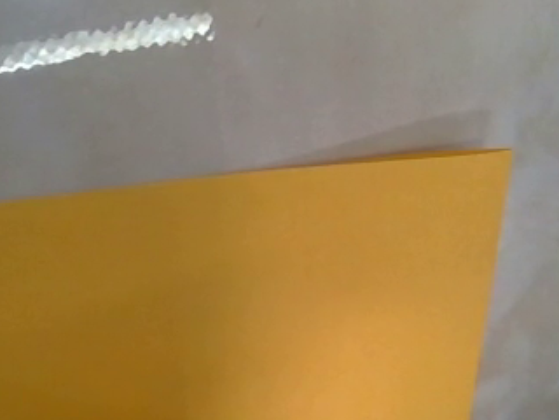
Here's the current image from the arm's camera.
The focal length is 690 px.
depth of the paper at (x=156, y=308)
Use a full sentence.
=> In this image, the depth of the paper at (x=156, y=308) is roughly 8.1 cm.
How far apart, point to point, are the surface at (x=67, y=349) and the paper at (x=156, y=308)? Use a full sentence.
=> The distance of the surface at (x=67, y=349) from the paper at (x=156, y=308) is about 1.2 cm.
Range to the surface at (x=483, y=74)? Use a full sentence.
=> The distance between the lens and the surface at (x=483, y=74) is 11.1 cm.
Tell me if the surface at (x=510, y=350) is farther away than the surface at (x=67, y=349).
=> yes
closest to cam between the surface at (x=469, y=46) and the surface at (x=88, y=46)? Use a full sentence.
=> In the depth comparison of the surface at (x=469, y=46) and the surface at (x=88, y=46), the closer one is the surface at (x=88, y=46).
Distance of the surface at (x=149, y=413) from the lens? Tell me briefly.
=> The depth of the surface at (x=149, y=413) is 8.4 cm.
